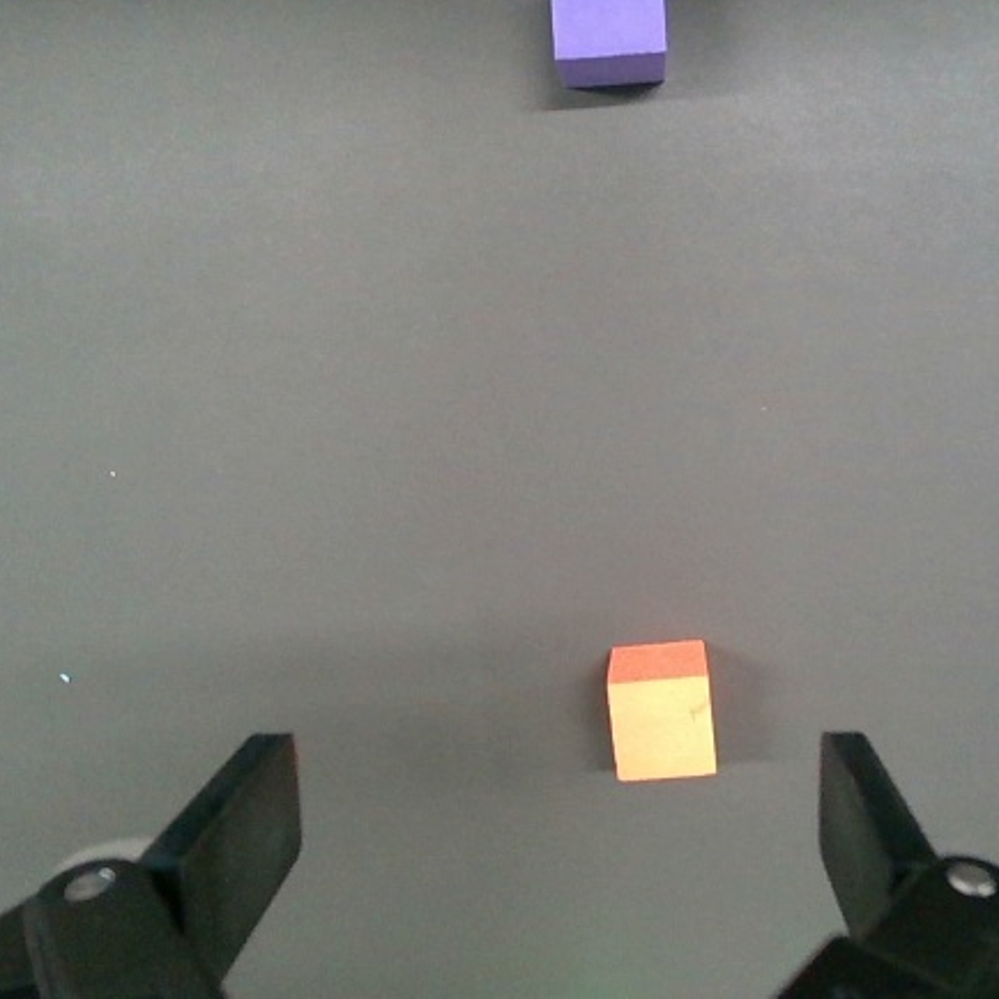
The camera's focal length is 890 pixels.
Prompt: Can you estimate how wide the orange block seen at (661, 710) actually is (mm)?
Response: 62 mm.

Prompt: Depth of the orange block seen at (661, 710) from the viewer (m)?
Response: 0.532 m.

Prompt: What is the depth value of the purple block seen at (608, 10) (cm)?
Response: 48.1 cm.

